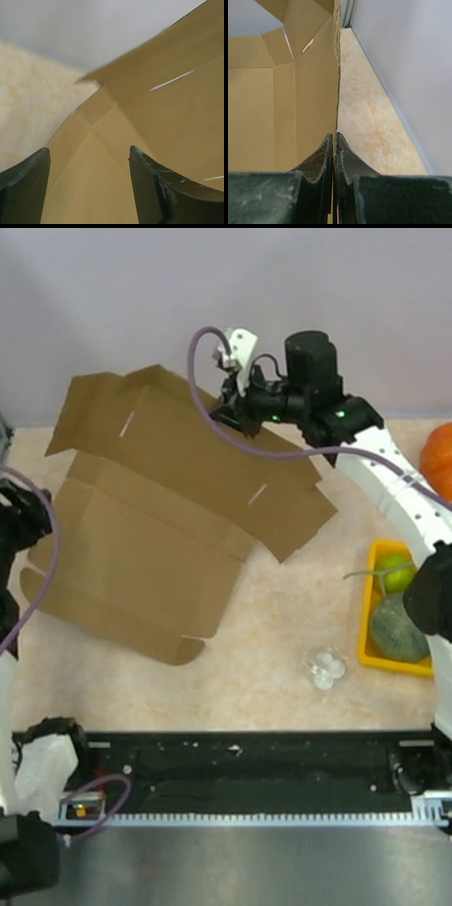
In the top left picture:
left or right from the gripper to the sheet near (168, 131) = right
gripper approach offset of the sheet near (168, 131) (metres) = 0.14
